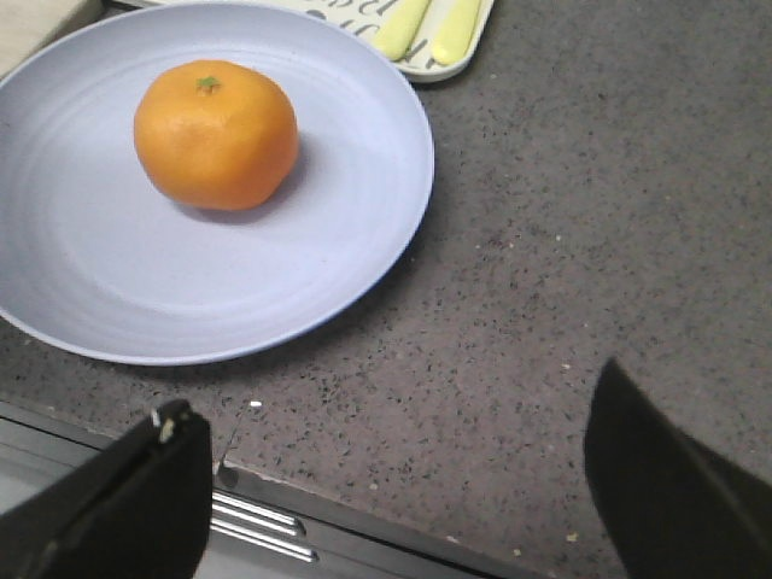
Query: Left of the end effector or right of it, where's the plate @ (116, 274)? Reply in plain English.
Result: For alignment with the plate @ (116, 274), the direction of travel is left.
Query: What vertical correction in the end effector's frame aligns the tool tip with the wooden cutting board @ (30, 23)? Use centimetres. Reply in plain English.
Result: The up/down move of the end effector in its own frame that lines it up with the wooden cutting board @ (30, 23) is 8.6 centimetres up.
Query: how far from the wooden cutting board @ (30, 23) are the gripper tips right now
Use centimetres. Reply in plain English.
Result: The Euclidean distance from the gripper fingertips to the wooden cutting board @ (30, 23) is 36.5 centimetres.
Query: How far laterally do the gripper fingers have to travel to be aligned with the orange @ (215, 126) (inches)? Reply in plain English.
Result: The TCP must translate sideways to align with the orange @ (215, 126), by 3.0 inches to the left.
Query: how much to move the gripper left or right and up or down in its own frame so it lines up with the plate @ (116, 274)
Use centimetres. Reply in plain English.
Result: To center the plate @ (116, 274) on the tool axis, the gripper moves 12.9 centimetres to the left and 2.7 centimetres down.
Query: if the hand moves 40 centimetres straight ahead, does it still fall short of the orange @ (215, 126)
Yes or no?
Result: No.
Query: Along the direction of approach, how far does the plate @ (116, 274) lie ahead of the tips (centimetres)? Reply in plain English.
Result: The remaining forward travel before the fingers are even with the plate @ (116, 274) is 16.3 centimetres.
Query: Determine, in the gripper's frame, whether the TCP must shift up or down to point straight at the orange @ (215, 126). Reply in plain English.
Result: In the end effector's frame, pointing straight at the orange @ (215, 126) requires the gripper to move up.
